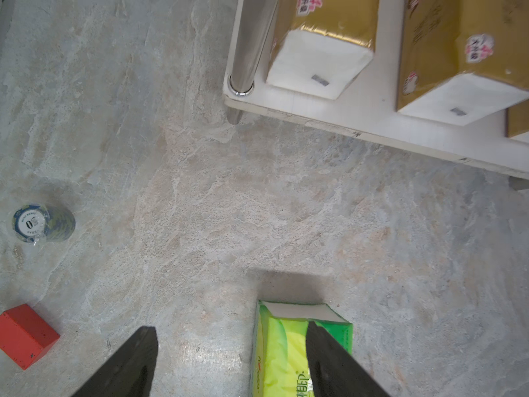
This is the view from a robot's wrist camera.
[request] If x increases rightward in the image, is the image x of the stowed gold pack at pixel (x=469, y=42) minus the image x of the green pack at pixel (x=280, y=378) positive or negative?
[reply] positive
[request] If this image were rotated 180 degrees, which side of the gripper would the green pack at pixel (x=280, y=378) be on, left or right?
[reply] left
